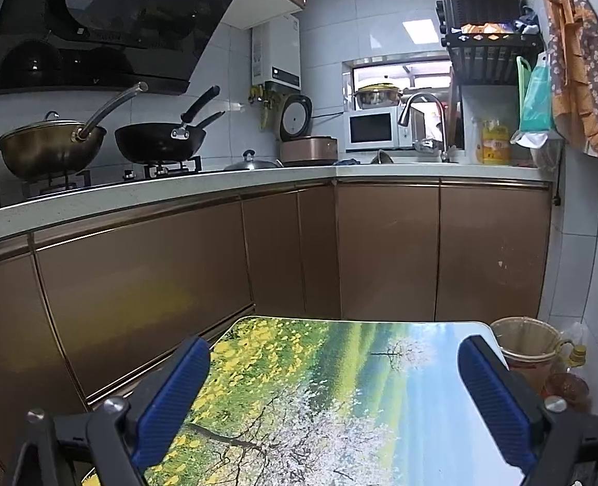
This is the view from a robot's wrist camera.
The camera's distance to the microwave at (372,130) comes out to 1.7 m.
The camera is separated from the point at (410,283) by 1.3 m.
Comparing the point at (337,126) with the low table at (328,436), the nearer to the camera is the low table at (328,436).
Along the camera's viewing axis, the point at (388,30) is 1.6 m out.
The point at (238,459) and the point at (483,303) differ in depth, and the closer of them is the point at (238,459).
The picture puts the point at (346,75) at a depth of 1.8 m.
